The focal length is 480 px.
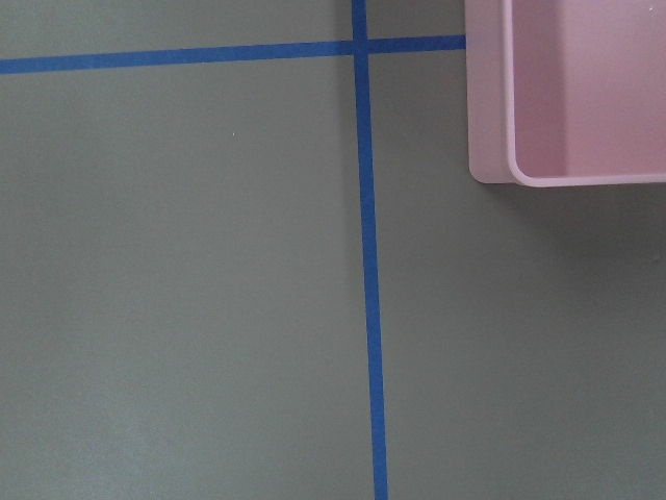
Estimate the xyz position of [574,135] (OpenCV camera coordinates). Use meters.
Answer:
(0.168, -0.081, 0.337)

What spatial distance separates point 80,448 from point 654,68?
491mm

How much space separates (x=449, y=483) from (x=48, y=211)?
35.0cm

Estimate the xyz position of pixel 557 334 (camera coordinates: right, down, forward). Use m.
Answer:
(0.162, 0.059, 0.350)

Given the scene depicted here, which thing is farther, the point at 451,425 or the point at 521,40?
the point at 451,425

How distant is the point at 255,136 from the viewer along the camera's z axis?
1.112 ft

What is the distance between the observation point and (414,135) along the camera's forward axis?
33.9 centimetres

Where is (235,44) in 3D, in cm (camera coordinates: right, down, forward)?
(-6.8, -14.4, 33.4)

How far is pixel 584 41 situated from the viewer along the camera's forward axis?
33.1 cm

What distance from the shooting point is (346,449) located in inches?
14.01

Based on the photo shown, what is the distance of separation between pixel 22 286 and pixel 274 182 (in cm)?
19.6

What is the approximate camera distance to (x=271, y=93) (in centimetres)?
33.7

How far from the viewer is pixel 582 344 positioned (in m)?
0.351

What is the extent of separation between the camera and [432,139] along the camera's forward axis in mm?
339

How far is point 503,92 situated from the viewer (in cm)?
24.6

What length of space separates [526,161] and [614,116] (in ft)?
0.226

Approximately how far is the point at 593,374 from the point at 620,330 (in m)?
0.037

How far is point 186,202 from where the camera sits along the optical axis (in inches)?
13.47

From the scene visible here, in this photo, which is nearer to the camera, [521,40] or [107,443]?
[521,40]

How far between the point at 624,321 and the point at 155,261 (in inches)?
13.40
